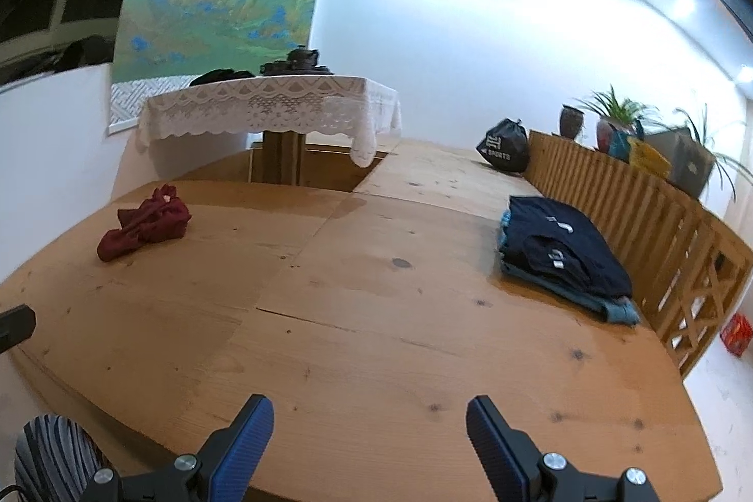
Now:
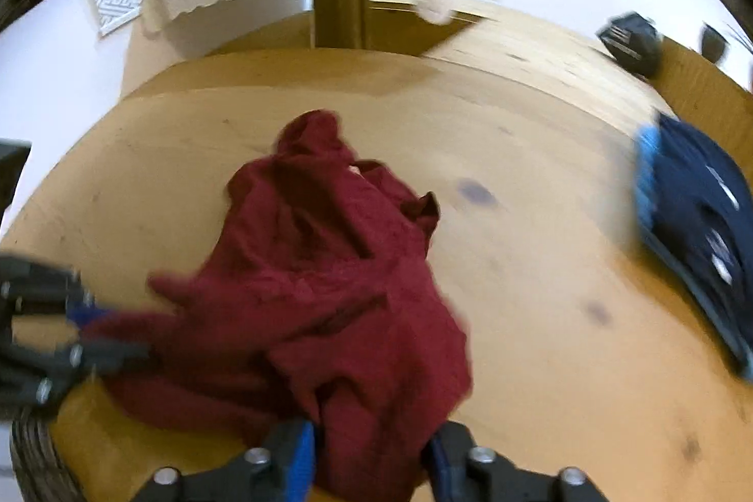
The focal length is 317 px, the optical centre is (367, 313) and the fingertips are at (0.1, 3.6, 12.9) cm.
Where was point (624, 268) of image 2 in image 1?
[493, 285]
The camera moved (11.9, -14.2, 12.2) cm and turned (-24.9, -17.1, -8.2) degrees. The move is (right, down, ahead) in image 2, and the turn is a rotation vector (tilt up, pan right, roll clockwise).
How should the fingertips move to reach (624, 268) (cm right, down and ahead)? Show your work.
Same point in image 1: (493, 285)
Lens distortion: too large to triangulate
Estimated depth ≈ 21.6 cm
Right of the camera ≈ 23.3 cm
Down from the camera ≈ -4.1 cm
From the fingertips = (right, down, depth) - fingertips = (23.3, -4.1, 21.6) - (0.1, 3.6, 12.9) = (23.2, -7.7, 8.7) cm
Between the fingers? no
